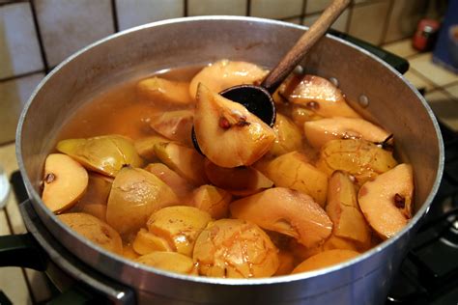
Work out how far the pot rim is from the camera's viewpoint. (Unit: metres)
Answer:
about 0.527 m
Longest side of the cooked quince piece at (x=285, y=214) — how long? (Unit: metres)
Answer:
about 0.084 m
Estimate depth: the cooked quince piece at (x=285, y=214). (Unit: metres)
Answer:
about 0.655 m
